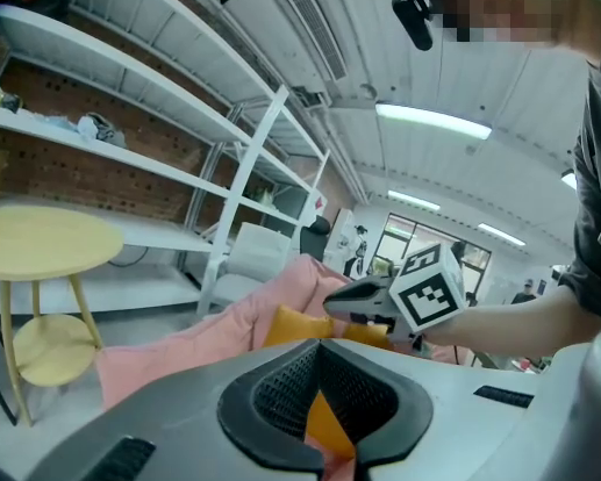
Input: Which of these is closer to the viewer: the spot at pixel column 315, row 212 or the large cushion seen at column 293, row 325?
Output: the large cushion seen at column 293, row 325
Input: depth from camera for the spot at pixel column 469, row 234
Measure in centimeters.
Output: 391.1 cm
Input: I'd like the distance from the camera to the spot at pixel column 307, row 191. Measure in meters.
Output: 2.088 m
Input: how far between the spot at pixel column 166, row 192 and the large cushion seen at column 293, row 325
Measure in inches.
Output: 67.3 in
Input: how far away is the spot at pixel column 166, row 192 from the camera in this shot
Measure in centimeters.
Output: 141.8 cm
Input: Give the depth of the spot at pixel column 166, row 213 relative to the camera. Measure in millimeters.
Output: 1475 mm
